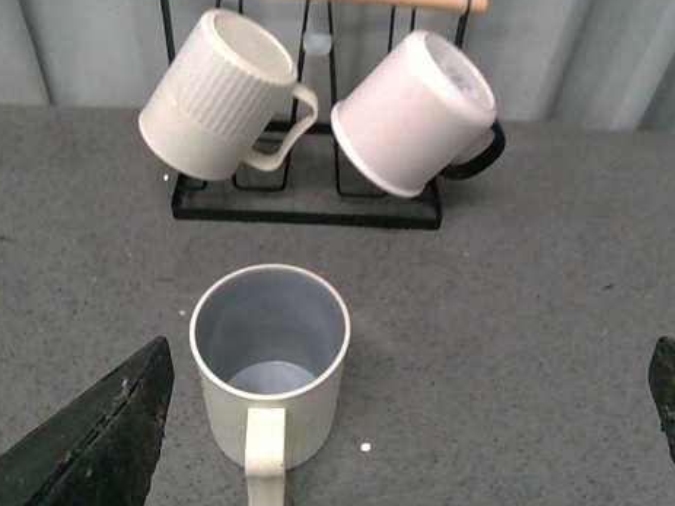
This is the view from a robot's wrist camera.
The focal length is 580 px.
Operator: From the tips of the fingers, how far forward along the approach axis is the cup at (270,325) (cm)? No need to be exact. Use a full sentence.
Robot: Along where the gripper points, the separation between its tips and the cup at (270,325) is 20 cm.
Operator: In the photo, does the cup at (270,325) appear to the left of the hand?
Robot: yes
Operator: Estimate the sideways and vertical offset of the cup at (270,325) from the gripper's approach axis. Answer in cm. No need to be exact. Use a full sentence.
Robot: The sideways and vertical offset from the gripper's axis to the cup at (270,325) is 6 cm to the left and 17 cm down.
